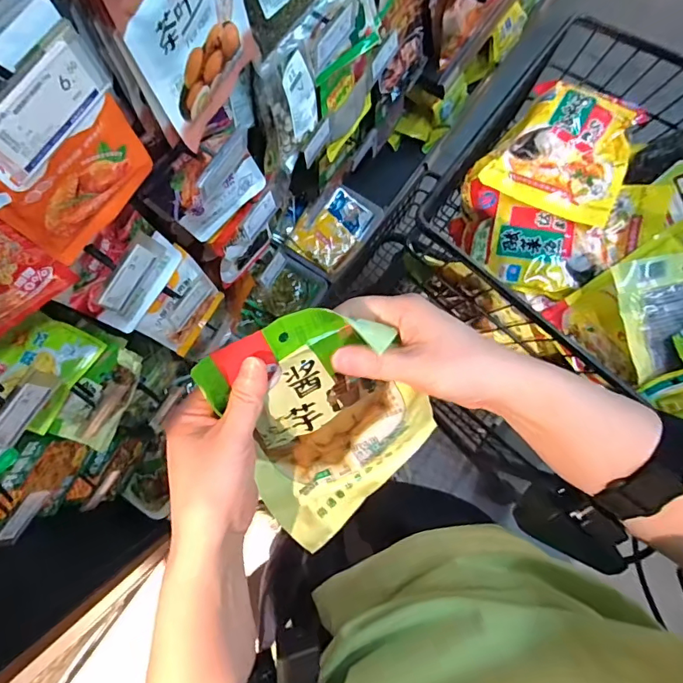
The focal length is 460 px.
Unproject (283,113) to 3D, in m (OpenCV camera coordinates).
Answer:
(-0.082, -0.310, 0.609)

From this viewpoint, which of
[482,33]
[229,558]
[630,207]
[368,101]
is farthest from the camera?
[482,33]

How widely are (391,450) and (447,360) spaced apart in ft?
0.41

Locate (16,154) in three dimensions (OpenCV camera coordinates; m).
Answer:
(-0.179, -0.102, 0.227)

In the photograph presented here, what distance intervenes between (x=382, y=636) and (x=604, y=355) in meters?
0.41

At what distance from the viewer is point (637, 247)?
0.62m

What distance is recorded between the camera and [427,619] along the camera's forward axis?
34.9 centimetres

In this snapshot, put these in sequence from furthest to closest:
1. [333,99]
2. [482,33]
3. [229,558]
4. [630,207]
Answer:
[482,33] > [333,99] > [630,207] > [229,558]

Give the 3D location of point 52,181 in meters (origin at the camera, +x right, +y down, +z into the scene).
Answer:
(-0.222, -0.122, 0.322)

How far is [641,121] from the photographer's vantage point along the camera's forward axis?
0.69 m

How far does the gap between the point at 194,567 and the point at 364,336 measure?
171mm

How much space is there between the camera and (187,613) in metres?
0.26

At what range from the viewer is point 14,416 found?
1.243 ft

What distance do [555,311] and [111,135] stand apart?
0.54 meters

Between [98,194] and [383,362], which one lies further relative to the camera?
[98,194]

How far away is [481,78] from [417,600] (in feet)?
4.90

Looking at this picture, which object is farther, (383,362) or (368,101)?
(368,101)

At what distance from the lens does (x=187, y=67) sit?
365 millimetres

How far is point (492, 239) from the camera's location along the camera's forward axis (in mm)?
633

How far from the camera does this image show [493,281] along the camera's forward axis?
516 mm

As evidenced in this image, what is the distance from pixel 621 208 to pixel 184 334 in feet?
2.16

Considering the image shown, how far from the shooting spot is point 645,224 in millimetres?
628

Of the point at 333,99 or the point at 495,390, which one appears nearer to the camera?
the point at 495,390
